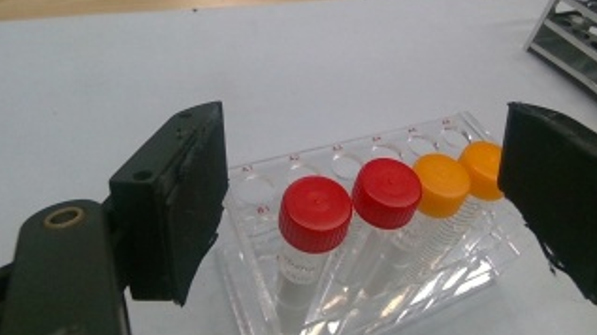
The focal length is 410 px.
**Question:** gripper aperture needed for the red cap near (315, 217)?
**Answer:** I'd estimate 0.020 meters.

**Question:** Please report the distance between the lens and the red cap near (315, 217).
**Answer:** 0.115 meters.

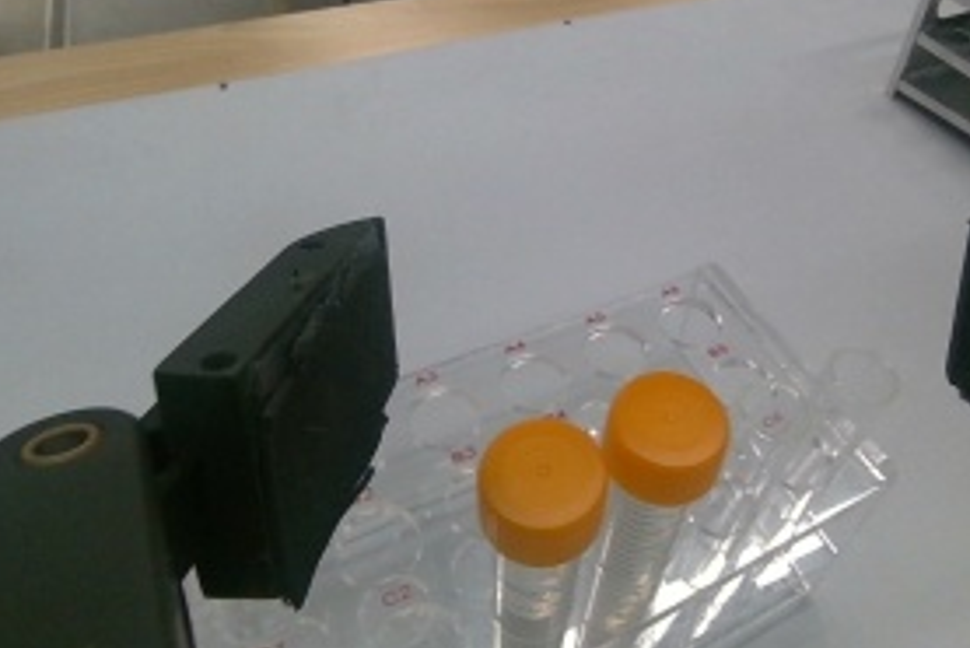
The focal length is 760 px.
**Question:** gripper aperture needed for the orange cap near (541, 474)?
**Answer:** I'd estimate 0.019 meters.

**Question:** Please report the distance between the lens and the orange cap near (541, 474).
**Answer:** 0.118 meters.

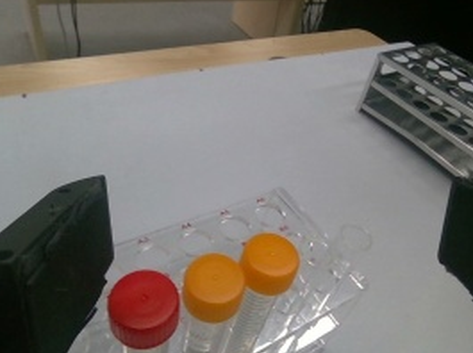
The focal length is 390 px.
**Question:** Please report the distance between the lens and the red cap.
**Answer:** 0.112 meters.

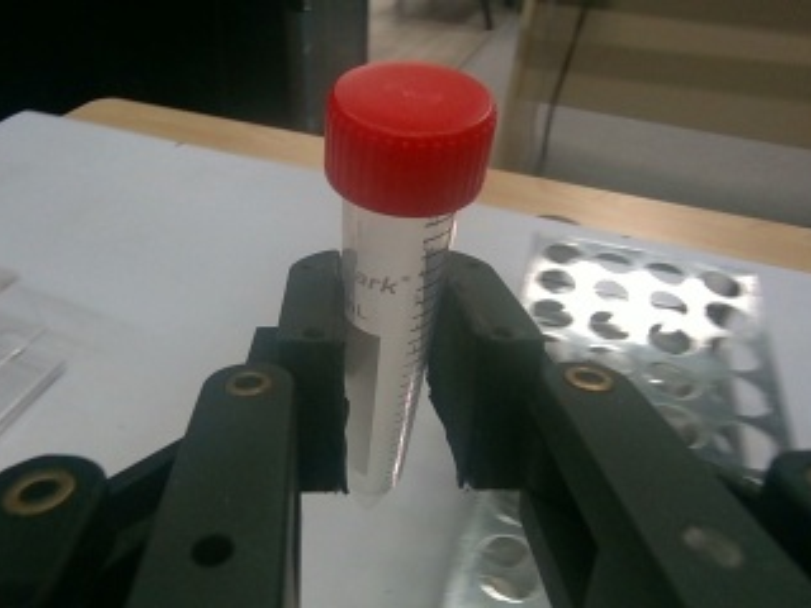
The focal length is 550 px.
**Question:** Please report the distance between the lens and the red cap.
**Answer:** 0.062 meters.

